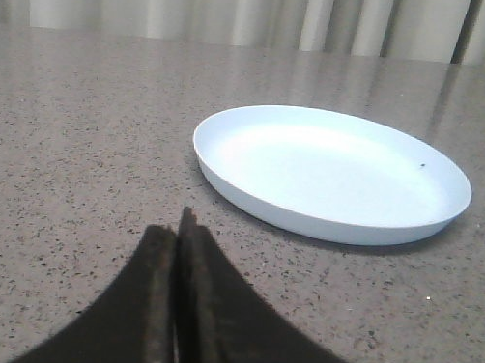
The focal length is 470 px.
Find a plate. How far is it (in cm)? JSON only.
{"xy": [326, 175], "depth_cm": 34.6}
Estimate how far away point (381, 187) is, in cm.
33.5
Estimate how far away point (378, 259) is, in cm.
25.9
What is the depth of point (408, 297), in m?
0.232
